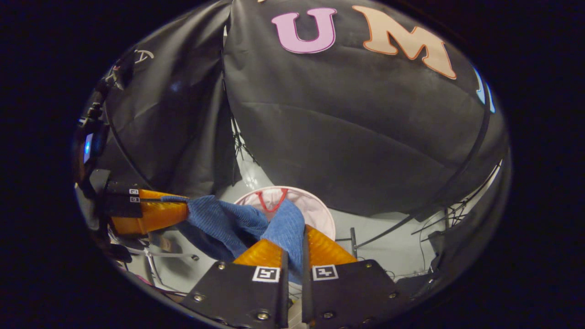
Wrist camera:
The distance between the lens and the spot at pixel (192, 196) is 66.5 cm.
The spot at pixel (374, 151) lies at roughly 45.8 cm from the camera.
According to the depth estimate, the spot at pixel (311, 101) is 46.3 cm from the camera.
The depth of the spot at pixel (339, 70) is 35.5 cm.
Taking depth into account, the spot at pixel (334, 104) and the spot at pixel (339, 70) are 14.1 cm apart.
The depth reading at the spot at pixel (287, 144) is 62.2 cm.
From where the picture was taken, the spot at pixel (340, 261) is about 7.2 cm away.
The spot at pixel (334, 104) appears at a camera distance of 43.2 cm.
